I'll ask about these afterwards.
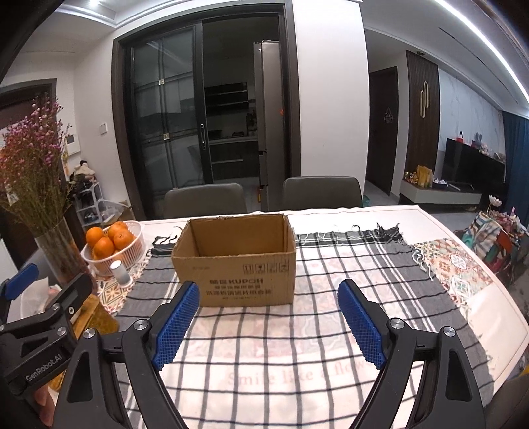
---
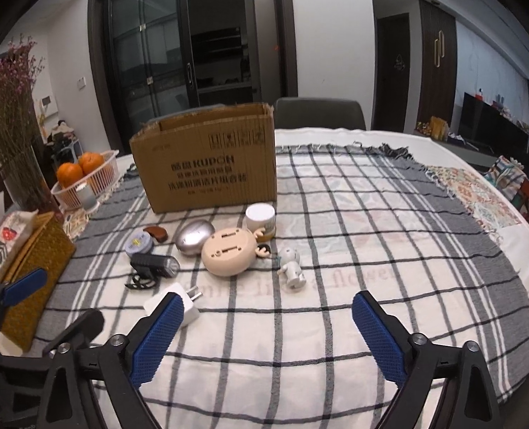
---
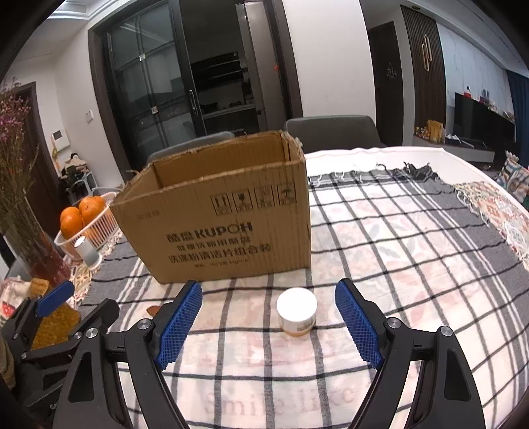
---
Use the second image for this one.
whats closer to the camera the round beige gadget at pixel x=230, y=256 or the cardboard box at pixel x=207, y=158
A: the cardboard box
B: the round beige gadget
B
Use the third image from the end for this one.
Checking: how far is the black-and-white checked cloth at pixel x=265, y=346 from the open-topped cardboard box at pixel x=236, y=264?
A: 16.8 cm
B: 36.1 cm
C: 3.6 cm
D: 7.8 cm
A
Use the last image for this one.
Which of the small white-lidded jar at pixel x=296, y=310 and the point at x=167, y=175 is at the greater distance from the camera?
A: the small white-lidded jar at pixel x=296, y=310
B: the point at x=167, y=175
B
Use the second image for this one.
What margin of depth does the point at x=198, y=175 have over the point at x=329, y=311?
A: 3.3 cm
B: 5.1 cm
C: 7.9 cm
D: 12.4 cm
D
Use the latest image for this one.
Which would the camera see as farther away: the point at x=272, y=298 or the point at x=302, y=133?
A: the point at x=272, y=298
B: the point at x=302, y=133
B
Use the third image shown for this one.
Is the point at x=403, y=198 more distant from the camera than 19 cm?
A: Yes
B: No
A
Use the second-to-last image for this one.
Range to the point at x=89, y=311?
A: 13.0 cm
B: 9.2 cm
B
